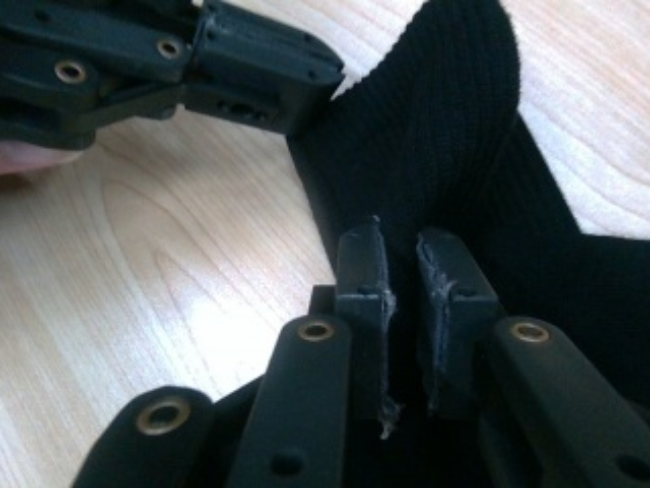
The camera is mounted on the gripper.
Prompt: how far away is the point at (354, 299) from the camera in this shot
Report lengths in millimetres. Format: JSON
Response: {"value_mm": 76}

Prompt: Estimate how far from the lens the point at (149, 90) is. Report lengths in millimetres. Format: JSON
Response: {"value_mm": 104}

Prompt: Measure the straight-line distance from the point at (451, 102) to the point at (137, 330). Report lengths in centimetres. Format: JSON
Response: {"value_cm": 12.2}

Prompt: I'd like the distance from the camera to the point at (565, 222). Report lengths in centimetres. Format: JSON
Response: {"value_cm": 10.9}

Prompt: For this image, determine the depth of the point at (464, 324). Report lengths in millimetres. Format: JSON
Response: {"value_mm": 75}

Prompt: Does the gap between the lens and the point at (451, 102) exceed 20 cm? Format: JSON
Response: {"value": false}

